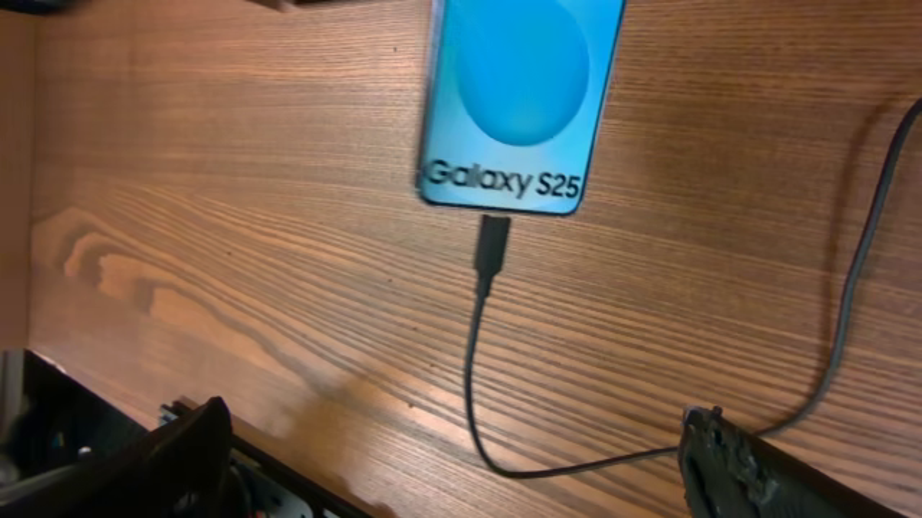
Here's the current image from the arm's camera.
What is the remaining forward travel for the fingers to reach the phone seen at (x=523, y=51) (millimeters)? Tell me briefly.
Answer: Looks like 104 millimeters.
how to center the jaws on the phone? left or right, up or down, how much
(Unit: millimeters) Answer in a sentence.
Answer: Move 23 millimeters right and 69 millimeters up to align with the phone.
